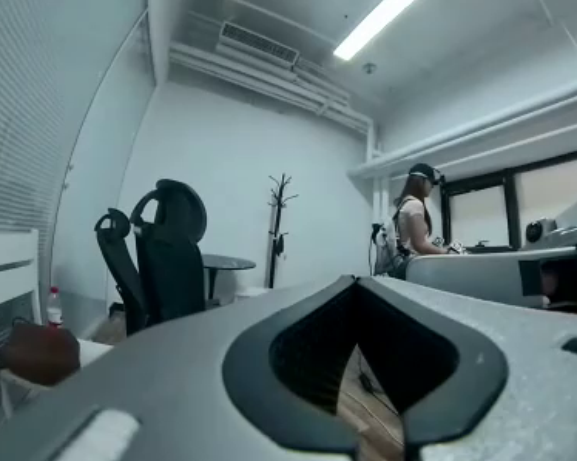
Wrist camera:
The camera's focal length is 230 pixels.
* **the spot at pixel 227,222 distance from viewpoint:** 287 centimetres.
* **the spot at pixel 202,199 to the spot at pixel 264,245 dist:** 91 centimetres.
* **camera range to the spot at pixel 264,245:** 301 centimetres.
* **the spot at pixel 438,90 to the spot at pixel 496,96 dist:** 90 centimetres.
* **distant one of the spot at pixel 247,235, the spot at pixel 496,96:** The spot at pixel 247,235.
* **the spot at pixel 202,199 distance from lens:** 277 centimetres.
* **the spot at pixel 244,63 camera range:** 245 centimetres.
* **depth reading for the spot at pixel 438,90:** 224 centimetres.
